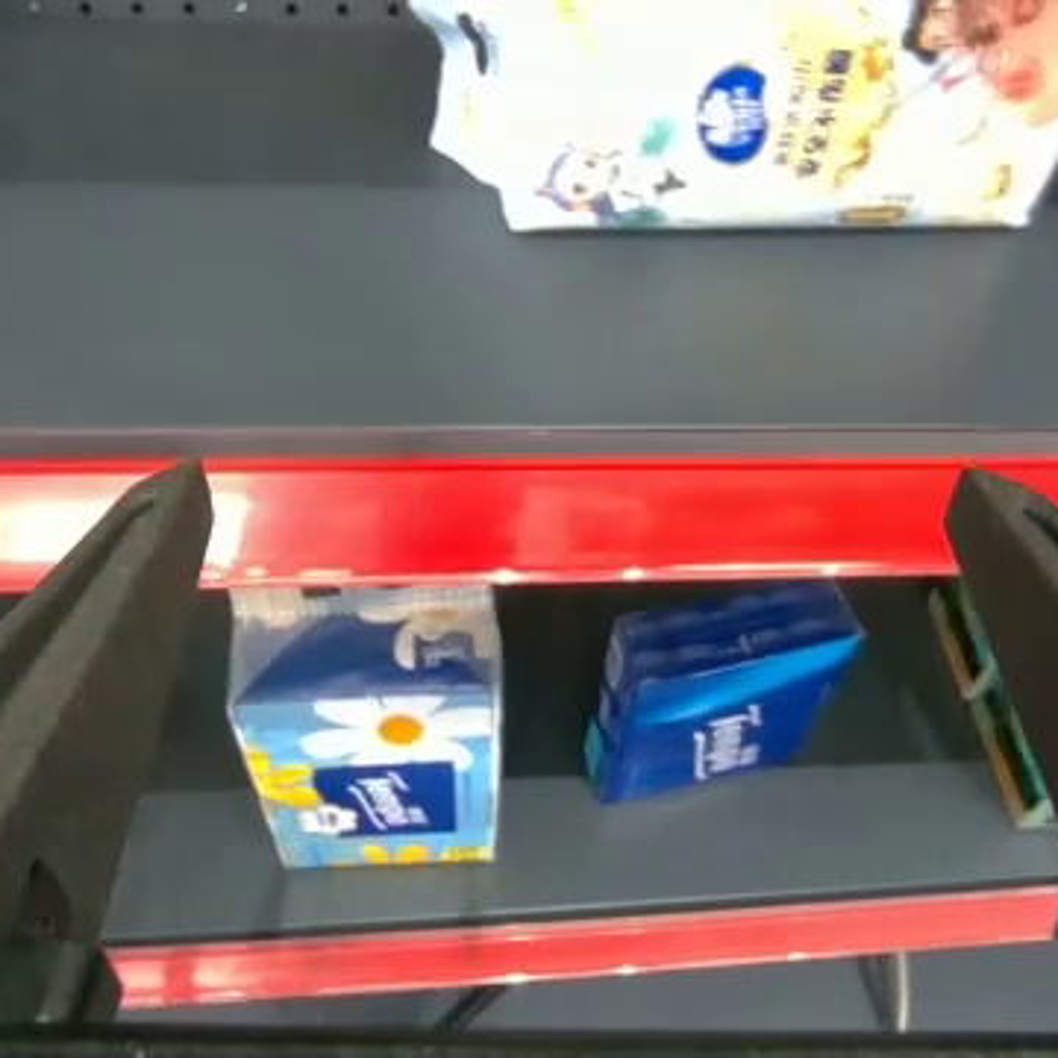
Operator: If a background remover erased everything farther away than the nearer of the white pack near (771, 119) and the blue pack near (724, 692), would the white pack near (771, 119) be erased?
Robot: No
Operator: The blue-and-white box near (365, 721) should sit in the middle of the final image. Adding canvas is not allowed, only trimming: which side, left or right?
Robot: Right
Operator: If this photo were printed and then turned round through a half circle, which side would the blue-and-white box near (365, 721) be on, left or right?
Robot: Right
